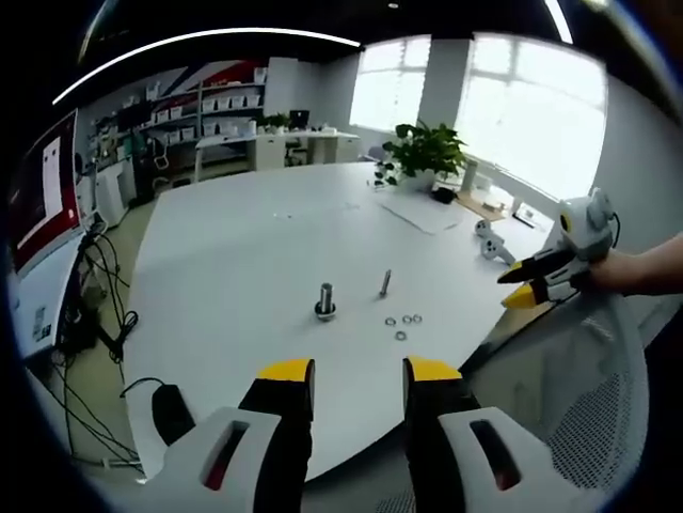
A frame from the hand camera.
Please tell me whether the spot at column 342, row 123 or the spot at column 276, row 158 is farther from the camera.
The spot at column 342, row 123
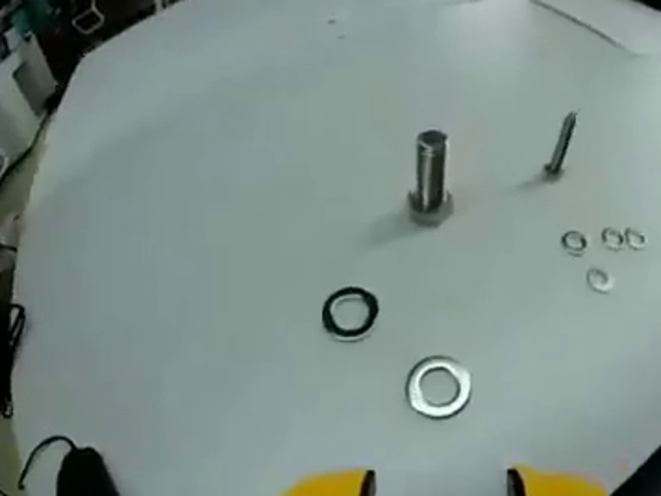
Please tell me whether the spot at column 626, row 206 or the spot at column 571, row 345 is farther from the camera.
The spot at column 626, row 206
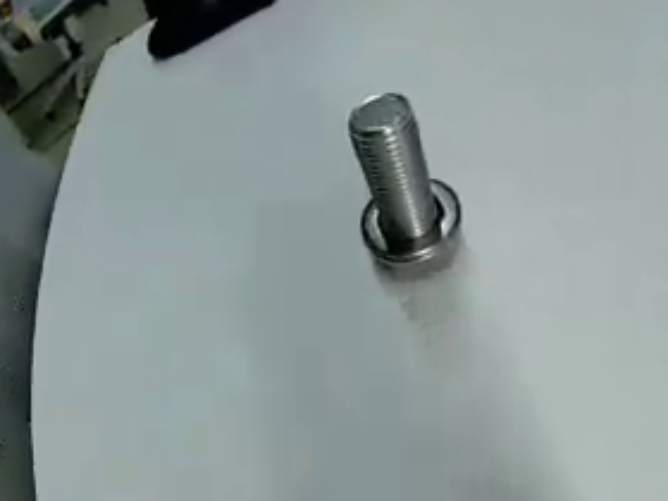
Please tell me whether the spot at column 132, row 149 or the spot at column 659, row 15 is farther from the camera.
The spot at column 132, row 149
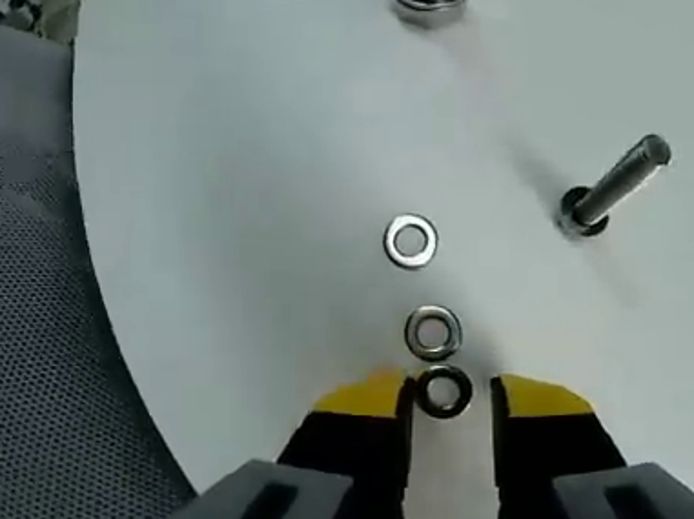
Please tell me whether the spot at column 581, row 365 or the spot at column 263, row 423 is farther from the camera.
The spot at column 263, row 423
